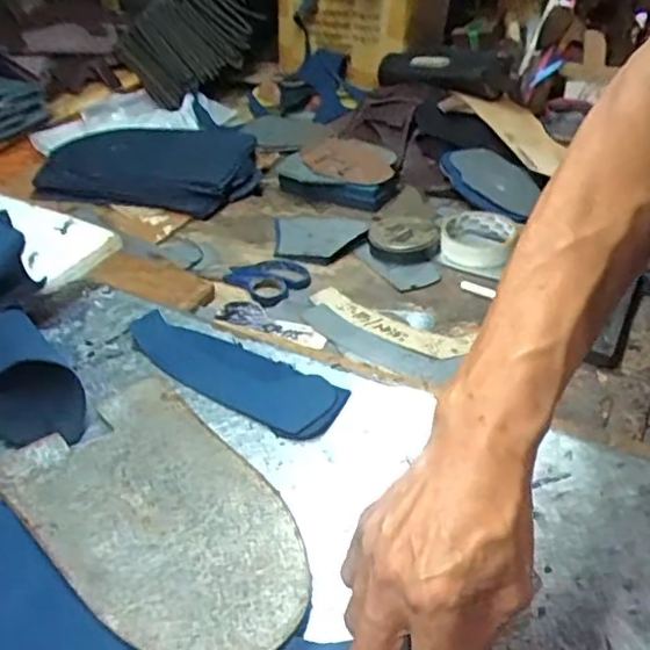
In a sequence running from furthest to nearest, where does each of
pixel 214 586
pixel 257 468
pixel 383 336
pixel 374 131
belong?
pixel 374 131 > pixel 383 336 > pixel 257 468 > pixel 214 586

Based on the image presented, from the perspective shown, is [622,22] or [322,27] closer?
[322,27]

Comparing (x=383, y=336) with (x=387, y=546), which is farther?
(x=383, y=336)

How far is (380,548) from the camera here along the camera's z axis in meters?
0.327

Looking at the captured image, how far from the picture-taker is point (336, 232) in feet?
2.582

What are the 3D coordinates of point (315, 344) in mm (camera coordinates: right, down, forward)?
(-9, 18, 636)

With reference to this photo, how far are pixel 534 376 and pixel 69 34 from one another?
102.7cm

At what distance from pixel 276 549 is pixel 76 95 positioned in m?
0.852

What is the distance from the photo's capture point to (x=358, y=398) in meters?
0.539

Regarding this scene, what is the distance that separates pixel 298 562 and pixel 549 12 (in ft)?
3.000

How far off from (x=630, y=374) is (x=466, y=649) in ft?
1.118

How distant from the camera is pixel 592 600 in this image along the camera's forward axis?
38.5 cm

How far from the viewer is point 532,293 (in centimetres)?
34.6

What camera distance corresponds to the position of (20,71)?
103.0 centimetres

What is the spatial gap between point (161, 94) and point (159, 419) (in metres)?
0.740

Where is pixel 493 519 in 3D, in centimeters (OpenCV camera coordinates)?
(7.9, 9.1, 30.9)

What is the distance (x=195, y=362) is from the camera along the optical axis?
1.935 feet

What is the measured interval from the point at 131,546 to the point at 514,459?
0.860 ft

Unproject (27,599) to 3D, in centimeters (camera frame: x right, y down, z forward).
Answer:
(-18.0, 16.6, 40.0)

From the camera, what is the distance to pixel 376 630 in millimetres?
315

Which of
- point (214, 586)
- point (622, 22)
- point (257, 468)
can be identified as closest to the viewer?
point (214, 586)

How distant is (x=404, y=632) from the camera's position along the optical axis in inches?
12.45
